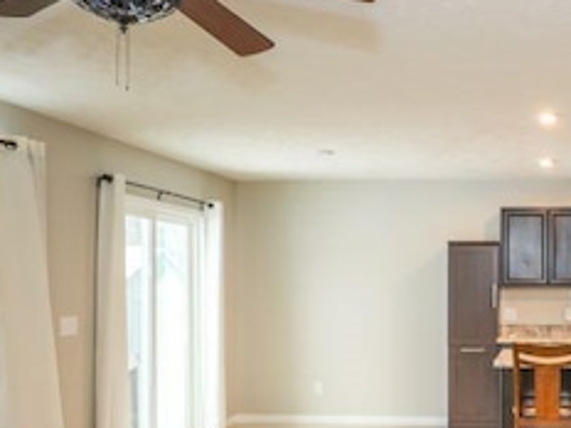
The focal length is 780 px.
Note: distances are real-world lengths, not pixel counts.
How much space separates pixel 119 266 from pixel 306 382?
8.88 ft

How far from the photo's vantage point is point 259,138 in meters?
5.98

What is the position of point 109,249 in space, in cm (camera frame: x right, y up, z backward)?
(-118, -28, -600)

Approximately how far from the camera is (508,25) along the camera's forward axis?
3.22 meters

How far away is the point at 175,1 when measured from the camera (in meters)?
2.27

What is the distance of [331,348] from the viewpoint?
7.95 m

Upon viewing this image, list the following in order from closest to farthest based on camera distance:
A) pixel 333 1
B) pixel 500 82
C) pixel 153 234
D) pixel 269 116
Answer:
pixel 333 1 → pixel 500 82 → pixel 269 116 → pixel 153 234

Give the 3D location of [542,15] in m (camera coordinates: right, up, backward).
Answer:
(1.02, 0.79, -3.07)

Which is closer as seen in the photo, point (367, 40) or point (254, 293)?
point (367, 40)

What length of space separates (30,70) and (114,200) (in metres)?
1.74

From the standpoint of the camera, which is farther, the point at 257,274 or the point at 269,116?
the point at 257,274

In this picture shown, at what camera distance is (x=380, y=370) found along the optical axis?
25.5ft

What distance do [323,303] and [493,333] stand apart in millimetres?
1812

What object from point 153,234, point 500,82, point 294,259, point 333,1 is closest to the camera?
point 333,1

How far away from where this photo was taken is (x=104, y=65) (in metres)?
4.28

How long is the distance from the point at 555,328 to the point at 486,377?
2.92 feet

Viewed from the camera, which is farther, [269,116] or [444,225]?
[444,225]

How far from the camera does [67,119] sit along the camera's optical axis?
5.67m

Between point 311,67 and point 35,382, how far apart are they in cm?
247

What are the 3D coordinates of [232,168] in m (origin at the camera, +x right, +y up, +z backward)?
(-0.42, 0.39, -7.49)

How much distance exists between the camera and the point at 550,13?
3.04 metres

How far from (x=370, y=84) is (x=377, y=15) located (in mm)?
1051

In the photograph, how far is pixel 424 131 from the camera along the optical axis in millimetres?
5399
